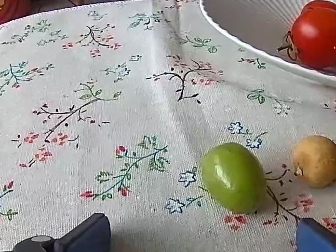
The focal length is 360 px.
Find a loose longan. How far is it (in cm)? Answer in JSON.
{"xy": [316, 160], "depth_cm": 16.3}
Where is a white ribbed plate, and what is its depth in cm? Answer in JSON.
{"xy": [242, 2], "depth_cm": 27.0}
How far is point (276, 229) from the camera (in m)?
0.156
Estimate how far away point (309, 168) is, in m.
0.164
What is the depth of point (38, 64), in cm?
26.0
